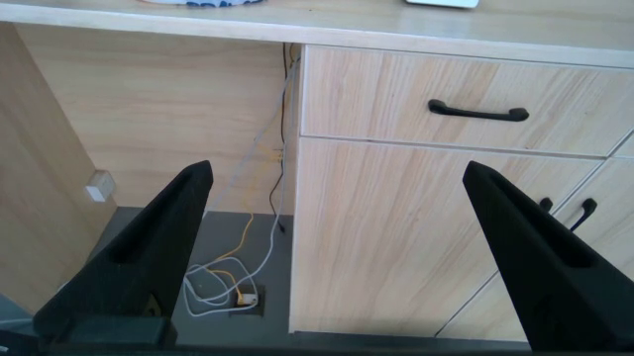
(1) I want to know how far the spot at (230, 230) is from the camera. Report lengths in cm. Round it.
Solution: The spot at (230, 230) sits about 129 cm away.
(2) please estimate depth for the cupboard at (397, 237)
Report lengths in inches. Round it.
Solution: It's roughly 25 in from the lens.
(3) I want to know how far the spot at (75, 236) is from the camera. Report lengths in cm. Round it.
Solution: It's about 114 cm away.
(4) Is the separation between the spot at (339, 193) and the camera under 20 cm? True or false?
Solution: False.
